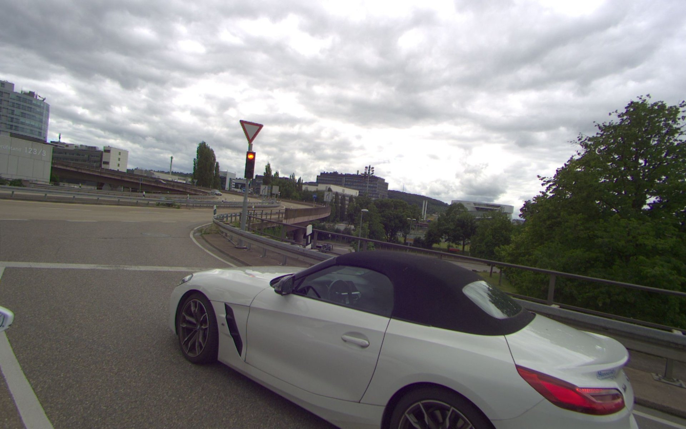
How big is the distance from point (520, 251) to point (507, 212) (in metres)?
32.7

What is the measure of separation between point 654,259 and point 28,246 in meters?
19.6

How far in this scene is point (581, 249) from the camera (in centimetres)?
1451

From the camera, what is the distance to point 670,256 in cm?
1259

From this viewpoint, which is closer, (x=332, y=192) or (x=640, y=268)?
(x=640, y=268)

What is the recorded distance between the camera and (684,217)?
44.9 ft

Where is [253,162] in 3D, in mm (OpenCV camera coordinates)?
(-3110, -2040, 12081)

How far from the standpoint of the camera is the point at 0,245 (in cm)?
763

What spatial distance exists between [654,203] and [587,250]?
3.16m

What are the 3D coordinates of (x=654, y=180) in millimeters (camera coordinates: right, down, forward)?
(13670, -1840, 15575)

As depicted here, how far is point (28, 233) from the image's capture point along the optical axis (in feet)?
33.0

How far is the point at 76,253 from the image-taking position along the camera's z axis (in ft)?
26.3

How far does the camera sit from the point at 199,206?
140 feet

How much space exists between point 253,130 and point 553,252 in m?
14.2

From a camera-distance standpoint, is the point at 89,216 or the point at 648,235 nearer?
the point at 648,235

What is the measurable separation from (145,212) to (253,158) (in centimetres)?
1842

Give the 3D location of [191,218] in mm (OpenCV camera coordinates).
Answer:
(-11687, -442, 26893)

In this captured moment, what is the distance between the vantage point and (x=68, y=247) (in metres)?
8.60

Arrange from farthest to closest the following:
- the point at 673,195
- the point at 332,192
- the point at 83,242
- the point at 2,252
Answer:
the point at 332,192 > the point at 673,195 > the point at 83,242 > the point at 2,252

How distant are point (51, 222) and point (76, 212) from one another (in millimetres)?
7122

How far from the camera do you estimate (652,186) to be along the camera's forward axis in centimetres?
1486

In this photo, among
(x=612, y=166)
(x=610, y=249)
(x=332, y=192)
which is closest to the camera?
(x=610, y=249)
